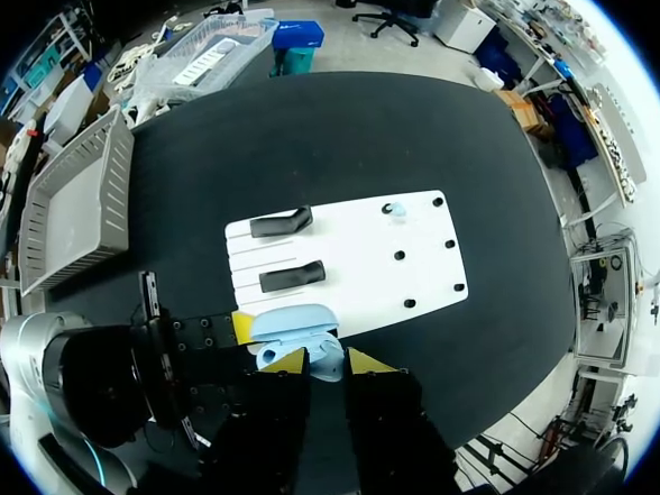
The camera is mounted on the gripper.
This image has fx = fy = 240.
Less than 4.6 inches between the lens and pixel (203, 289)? No.
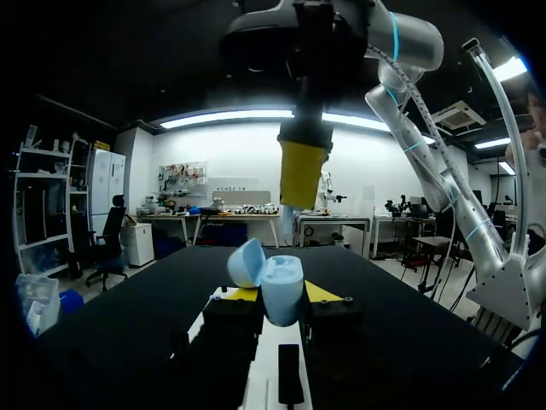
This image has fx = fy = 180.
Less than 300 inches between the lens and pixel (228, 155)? Yes.
